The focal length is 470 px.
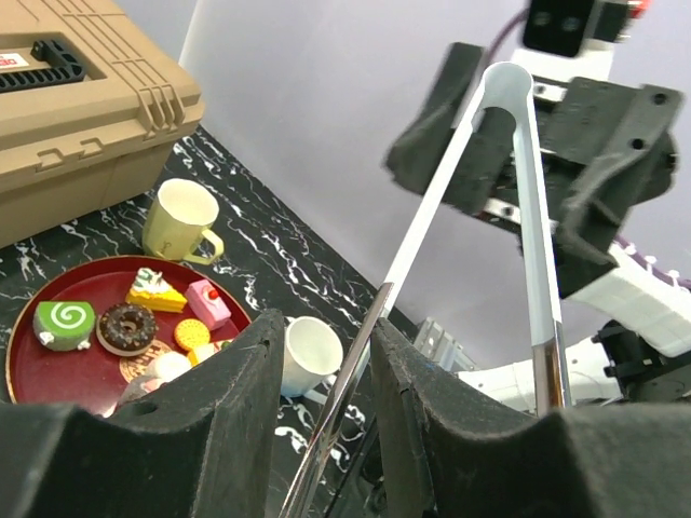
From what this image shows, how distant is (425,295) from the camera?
93.4 centimetres

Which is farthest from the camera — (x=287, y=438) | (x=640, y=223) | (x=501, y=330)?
(x=501, y=330)

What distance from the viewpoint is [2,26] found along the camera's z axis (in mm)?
476

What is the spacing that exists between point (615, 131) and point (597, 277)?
6.32 inches

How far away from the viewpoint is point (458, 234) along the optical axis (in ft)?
2.748

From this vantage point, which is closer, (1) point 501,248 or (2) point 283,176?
(1) point 501,248

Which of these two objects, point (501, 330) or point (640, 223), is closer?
point (640, 223)

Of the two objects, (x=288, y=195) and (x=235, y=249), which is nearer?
(x=235, y=249)

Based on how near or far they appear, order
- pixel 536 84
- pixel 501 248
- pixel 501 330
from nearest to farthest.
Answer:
pixel 536 84 → pixel 501 248 → pixel 501 330

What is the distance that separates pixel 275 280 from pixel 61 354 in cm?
34.9

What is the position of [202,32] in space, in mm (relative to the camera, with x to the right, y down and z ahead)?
(-272, -429, 877)

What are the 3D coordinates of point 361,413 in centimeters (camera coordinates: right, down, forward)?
(2.4, 23.9, 71.8)

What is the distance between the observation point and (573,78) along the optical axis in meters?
0.287

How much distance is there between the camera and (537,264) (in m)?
0.164

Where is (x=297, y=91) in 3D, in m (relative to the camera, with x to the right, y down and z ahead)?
(-0.087, -0.304, 0.845)

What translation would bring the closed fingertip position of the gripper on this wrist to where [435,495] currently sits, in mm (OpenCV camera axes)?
(19, 13, -86)

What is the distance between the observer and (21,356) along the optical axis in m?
0.492

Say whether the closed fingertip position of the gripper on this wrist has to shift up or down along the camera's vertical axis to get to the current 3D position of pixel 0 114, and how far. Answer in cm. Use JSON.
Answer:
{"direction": "up", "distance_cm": 15.0}

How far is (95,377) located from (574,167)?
52.7 centimetres

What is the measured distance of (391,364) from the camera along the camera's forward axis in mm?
103

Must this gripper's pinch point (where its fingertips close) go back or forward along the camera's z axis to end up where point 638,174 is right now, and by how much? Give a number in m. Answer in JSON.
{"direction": "forward", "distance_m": 0.109}

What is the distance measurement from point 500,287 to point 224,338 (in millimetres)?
501

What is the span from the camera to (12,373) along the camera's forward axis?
1.527 feet

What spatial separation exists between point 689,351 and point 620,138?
1.196ft

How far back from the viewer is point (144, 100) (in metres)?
0.540

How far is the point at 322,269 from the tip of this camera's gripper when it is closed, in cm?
72.5
